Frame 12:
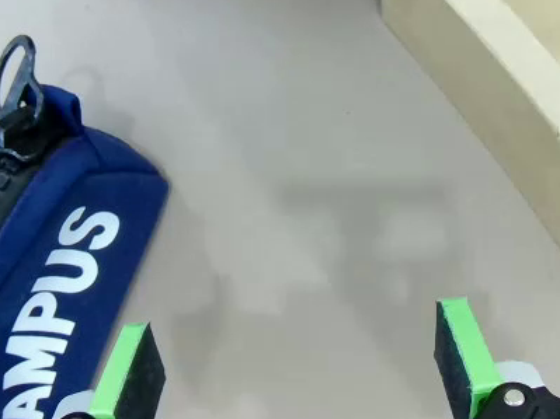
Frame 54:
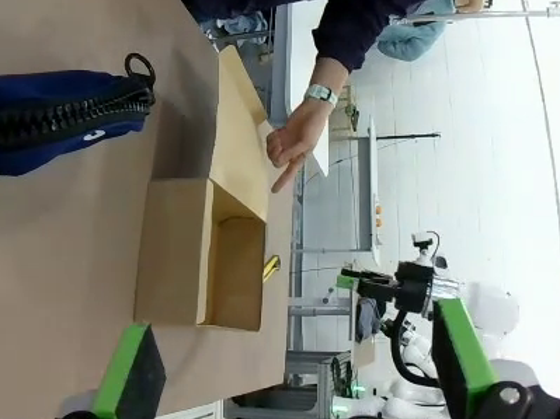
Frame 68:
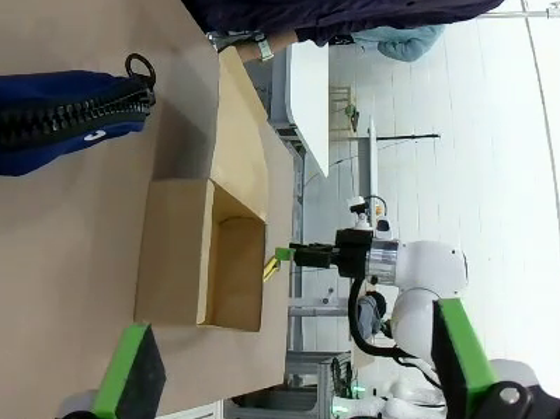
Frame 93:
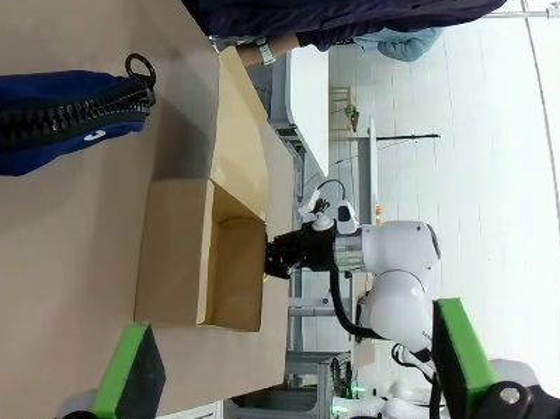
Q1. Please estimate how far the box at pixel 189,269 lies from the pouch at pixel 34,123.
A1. 31.1 centimeters

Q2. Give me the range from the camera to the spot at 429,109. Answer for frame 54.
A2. 462.8 centimeters

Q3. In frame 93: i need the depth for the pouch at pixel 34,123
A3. 31.9 centimeters

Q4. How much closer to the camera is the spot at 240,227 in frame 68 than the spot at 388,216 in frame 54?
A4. 367.0 centimeters

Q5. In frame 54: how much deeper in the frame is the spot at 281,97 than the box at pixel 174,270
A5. 76.1 centimeters

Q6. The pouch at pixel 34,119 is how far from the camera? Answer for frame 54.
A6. 31.9 centimeters

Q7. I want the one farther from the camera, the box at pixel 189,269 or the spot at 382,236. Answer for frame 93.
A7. the spot at 382,236

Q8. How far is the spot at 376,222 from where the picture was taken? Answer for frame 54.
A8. 408.2 centimeters

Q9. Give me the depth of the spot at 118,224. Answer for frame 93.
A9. 57.0 centimeters

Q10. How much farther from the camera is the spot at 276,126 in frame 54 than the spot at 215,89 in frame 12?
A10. 109.7 centimeters

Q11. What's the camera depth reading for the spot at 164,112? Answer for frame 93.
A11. 67.6 centimeters

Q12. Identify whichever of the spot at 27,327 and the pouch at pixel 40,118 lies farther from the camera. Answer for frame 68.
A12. the spot at 27,327

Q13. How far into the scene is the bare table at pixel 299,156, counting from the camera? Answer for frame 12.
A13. 25.2 centimeters

